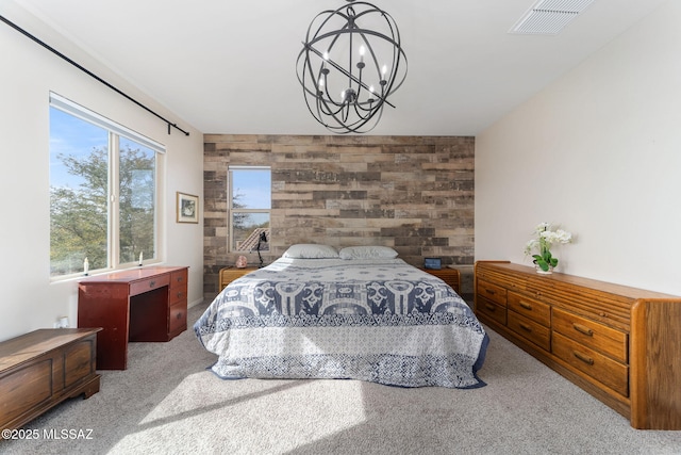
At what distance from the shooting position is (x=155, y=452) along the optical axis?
146 centimetres

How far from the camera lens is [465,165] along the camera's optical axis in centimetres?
453

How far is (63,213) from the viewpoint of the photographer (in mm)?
2357

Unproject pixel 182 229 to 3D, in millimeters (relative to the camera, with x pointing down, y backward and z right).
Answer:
(29, -3920, -2120)

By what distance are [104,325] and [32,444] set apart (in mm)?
892

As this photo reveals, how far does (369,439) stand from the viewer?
1557 mm

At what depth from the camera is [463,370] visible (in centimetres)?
214

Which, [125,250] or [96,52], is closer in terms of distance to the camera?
[96,52]

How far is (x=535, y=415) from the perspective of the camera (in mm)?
1765

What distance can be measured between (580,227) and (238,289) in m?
2.93

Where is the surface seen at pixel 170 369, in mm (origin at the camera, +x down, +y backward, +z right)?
(1127, -2326, -1351)

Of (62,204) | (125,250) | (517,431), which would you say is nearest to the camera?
(517,431)

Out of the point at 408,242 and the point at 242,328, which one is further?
the point at 408,242

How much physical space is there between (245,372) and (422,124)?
3603 millimetres

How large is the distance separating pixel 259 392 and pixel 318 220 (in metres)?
2.76

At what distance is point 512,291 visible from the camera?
2.89m

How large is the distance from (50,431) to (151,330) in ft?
4.31

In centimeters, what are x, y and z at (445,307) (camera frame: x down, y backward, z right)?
(60, -220, 79)

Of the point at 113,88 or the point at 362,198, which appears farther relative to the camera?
the point at 362,198

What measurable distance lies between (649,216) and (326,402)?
247 cm

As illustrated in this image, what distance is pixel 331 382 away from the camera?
7.04 ft

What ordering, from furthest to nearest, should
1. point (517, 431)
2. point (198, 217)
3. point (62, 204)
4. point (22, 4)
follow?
point (198, 217)
point (62, 204)
point (22, 4)
point (517, 431)

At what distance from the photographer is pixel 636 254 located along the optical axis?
203cm
